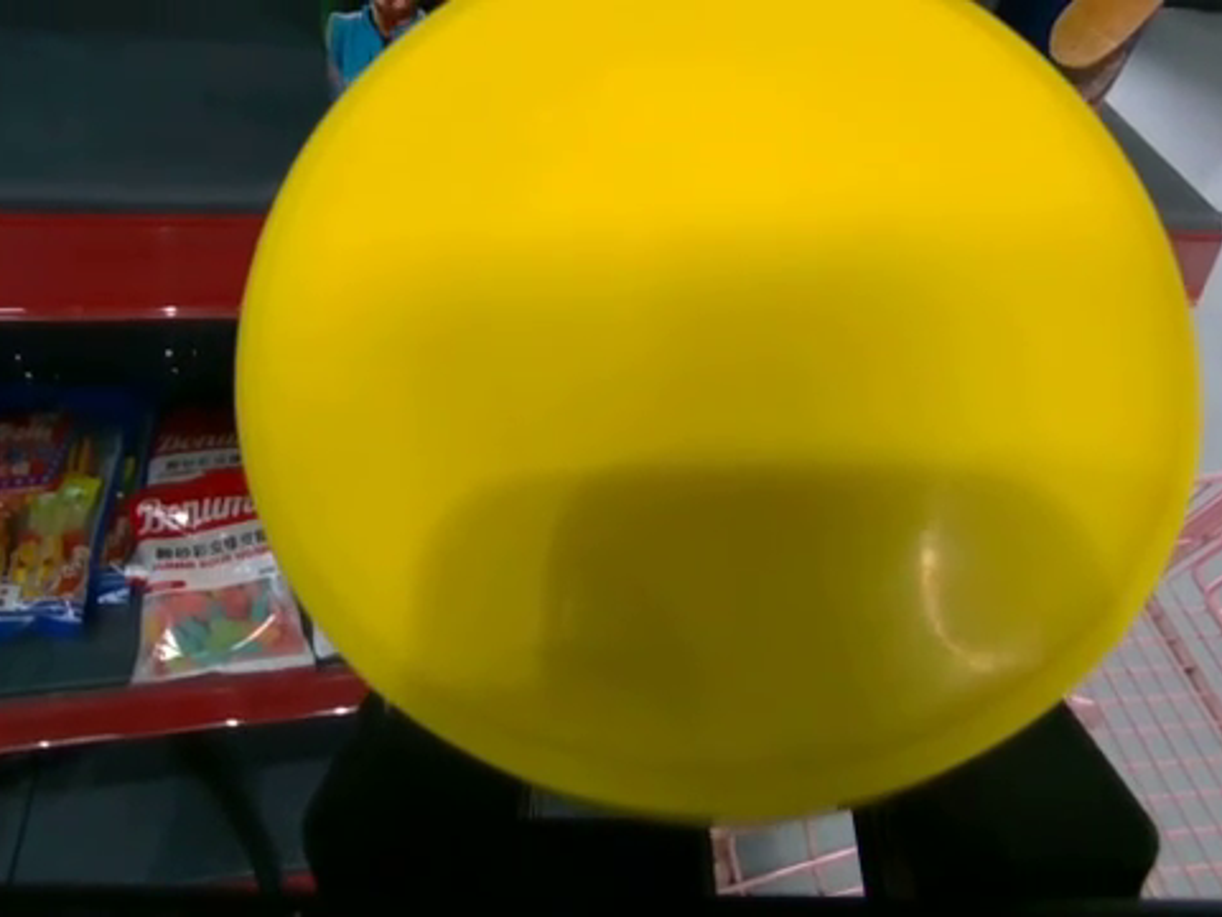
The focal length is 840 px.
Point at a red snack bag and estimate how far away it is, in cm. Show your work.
Position in the image: (220, 602)
Opposite edges: (205, 474), (224, 672)
Span in the image = √((224 − 205)² + (672 − 474)²) = 199 px
Actual span ≈ 16.6 cm
Depth = focal length × actual span / span in the image = 840 × 16.6 / 199 = 70.1 cm
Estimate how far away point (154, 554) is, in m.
0.662
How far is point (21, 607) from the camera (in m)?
0.622
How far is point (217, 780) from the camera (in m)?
0.950
